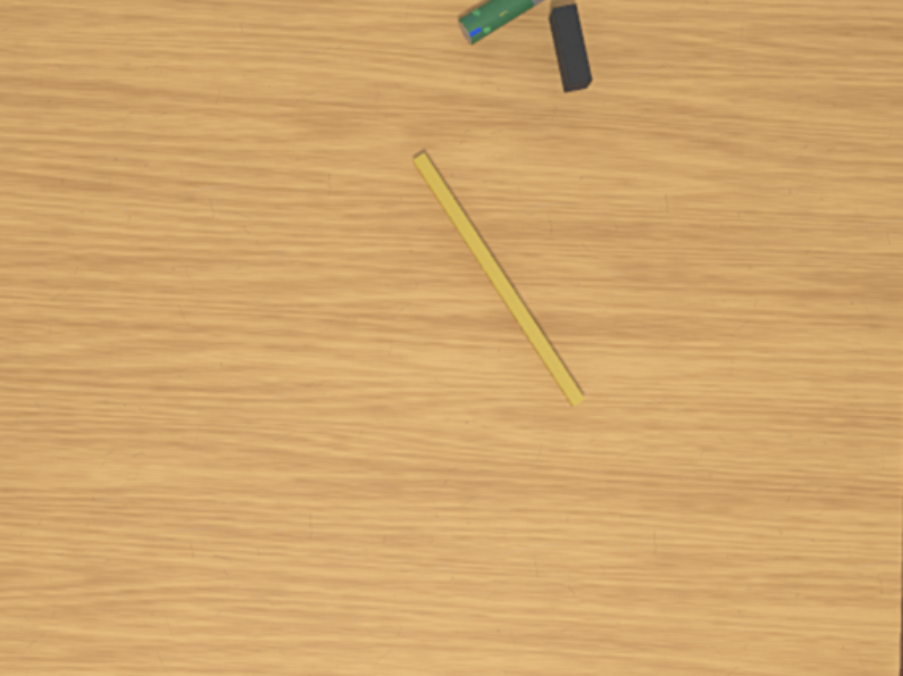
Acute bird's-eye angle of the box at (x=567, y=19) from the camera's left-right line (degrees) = 79
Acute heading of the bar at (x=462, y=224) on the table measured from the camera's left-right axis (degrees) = 57
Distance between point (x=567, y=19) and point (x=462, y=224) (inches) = 6.5
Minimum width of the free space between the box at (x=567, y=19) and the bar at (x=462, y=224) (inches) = 4.4
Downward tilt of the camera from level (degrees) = 87
